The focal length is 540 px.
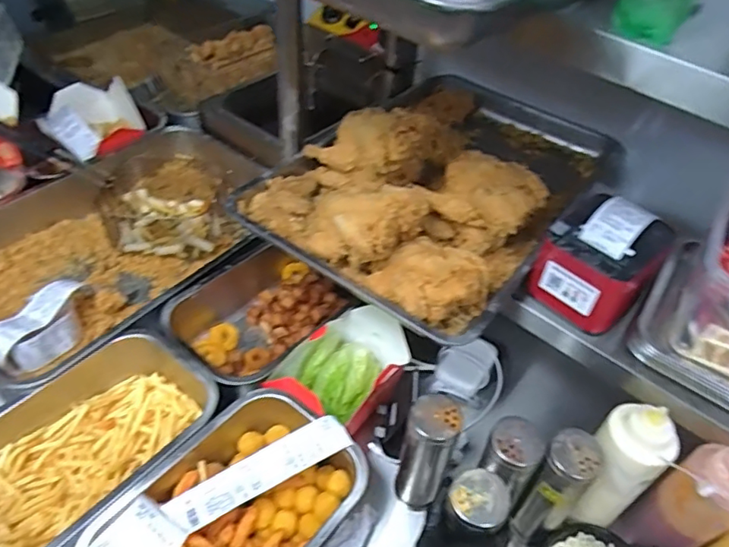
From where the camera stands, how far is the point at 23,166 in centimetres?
111.0

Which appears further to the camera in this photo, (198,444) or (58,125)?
(58,125)

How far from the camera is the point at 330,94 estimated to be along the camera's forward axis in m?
1.368

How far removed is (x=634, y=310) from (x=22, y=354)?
89.6 centimetres

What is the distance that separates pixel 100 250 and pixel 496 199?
78.8 cm

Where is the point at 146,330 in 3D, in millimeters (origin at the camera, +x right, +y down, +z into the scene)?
(-333, 87, 854)

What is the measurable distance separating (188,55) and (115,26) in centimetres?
65.1

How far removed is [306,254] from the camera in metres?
0.716

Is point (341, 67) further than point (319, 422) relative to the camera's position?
Yes

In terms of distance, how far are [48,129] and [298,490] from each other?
95.4cm

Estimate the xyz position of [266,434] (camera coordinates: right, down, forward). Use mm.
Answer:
(-138, 229, 782)

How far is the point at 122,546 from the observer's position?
453mm

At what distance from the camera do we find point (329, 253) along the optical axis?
27.50 inches

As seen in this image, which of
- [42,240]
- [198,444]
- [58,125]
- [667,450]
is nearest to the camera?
[667,450]

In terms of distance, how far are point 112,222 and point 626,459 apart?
3.253ft

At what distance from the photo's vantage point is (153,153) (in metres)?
1.154

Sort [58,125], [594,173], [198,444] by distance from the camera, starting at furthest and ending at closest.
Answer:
1. [58,125]
2. [594,173]
3. [198,444]

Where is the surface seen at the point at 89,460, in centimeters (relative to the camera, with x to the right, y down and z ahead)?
(-38.0, 25.8, 77.5)

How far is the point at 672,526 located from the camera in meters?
0.638

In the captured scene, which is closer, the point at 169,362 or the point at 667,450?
the point at 667,450

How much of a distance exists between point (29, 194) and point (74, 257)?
0.135 m

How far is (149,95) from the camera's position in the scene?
142.1 centimetres

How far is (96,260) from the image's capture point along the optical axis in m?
1.066
